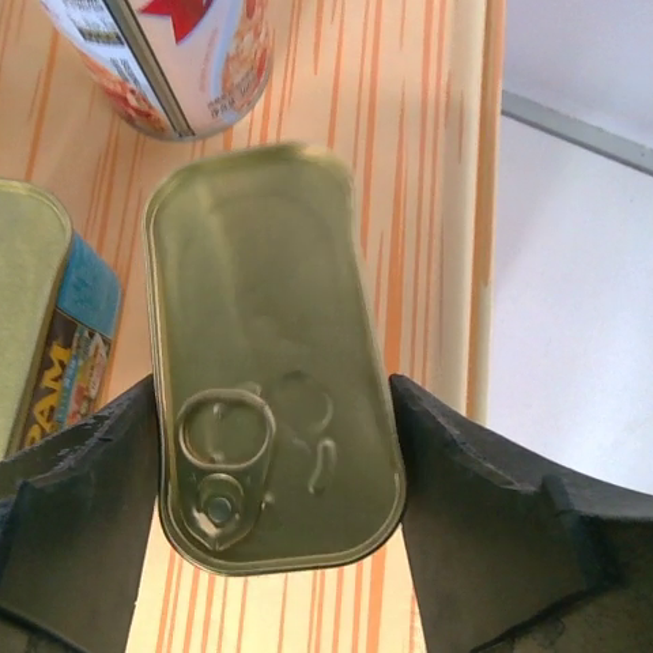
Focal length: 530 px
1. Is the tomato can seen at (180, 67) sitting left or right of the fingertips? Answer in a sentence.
The lateral correction needed for the tomato can seen at (180, 67) is to the left.
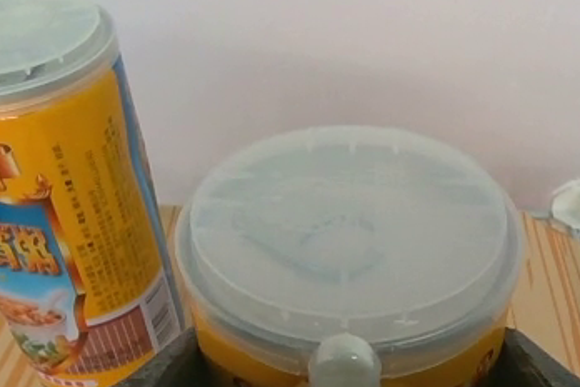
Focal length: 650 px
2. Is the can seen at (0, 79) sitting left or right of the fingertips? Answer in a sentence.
The lateral correction needed for the can seen at (0, 79) is to the left.
